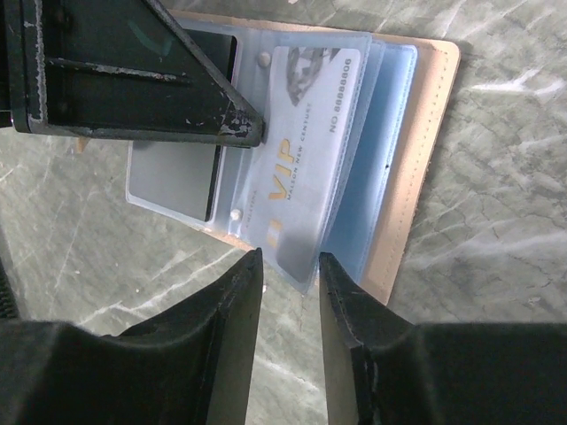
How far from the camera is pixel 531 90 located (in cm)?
12.1

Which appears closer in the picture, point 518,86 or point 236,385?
point 236,385

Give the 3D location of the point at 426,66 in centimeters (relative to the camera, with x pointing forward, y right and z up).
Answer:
(13.2, 5.1, 5.1)

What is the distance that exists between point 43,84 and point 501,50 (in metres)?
0.151

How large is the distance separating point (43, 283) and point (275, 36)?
0.262 meters

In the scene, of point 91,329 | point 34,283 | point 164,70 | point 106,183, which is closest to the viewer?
point 164,70

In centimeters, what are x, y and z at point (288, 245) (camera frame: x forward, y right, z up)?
(16.0, 0.2, -1.4)

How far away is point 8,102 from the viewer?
127mm

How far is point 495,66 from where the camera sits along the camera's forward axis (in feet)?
0.410

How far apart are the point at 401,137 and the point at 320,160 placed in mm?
31

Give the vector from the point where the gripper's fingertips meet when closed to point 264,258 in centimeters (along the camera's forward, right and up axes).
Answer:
(2.3, -1.1, -0.3)

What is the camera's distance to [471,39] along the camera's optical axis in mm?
128

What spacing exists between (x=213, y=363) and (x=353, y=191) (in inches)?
3.63

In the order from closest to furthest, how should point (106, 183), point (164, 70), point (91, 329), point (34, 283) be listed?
point (164, 70)
point (106, 183)
point (91, 329)
point (34, 283)

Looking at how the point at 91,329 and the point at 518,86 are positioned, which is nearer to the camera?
the point at 518,86

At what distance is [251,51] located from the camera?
16.7cm

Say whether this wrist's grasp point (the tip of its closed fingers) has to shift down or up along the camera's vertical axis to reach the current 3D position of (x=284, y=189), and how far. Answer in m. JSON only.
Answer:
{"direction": "up", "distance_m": 0.027}

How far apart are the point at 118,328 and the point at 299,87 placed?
203 mm

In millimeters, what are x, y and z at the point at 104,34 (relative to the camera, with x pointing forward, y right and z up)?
(136, -62, 62)

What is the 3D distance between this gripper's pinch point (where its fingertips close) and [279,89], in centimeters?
6.9

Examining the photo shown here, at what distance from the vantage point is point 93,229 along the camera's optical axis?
258 millimetres

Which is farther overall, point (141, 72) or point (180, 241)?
point (180, 241)

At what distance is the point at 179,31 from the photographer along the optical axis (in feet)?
0.469

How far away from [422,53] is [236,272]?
9.9cm

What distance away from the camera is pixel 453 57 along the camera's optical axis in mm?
127

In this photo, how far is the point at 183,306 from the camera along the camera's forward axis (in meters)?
0.091

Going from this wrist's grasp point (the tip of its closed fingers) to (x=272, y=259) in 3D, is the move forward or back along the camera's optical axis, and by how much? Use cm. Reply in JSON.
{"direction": "forward", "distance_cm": 1.9}
